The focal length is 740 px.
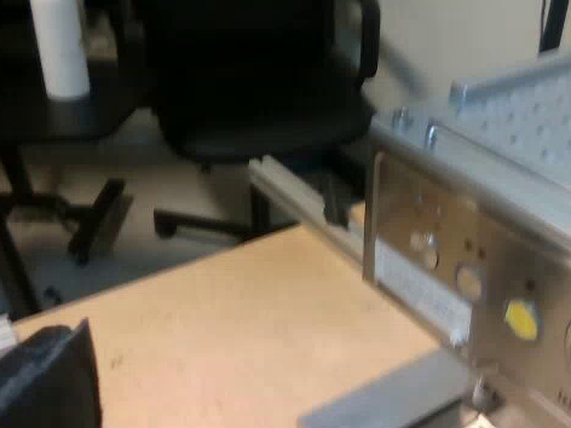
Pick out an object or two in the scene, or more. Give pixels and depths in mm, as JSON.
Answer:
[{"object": "wooden table", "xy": [240, 329], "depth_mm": 709}, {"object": "yellow button", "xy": [520, 317], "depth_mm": 306}, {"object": "white bottle", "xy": [58, 21], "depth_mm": 1261}, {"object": "grey ledge", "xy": [385, 414], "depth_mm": 551}, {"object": "black office chair", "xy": [252, 39], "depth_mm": 1781}]

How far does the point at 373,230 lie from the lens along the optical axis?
382mm

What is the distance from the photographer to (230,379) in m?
0.656

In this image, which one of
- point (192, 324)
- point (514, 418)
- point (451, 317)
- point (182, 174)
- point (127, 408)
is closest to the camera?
point (451, 317)

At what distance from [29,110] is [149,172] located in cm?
112.6

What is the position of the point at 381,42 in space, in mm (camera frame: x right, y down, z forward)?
(257, -459, 1959)

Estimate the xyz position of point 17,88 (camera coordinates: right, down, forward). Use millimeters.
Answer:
(-476, -224, 1349)

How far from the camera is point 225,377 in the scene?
25.90 inches

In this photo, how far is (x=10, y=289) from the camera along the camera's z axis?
5.159 feet

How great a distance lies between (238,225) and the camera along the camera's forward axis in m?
2.017

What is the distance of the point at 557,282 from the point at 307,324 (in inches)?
17.61

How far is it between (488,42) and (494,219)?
136.4 centimetres

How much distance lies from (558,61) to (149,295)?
1.582 ft

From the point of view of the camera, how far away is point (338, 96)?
5.552ft

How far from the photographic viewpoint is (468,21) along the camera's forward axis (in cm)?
160.7

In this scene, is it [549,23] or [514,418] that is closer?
[514,418]

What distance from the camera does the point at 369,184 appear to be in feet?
1.222

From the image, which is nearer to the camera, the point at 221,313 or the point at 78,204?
the point at 221,313
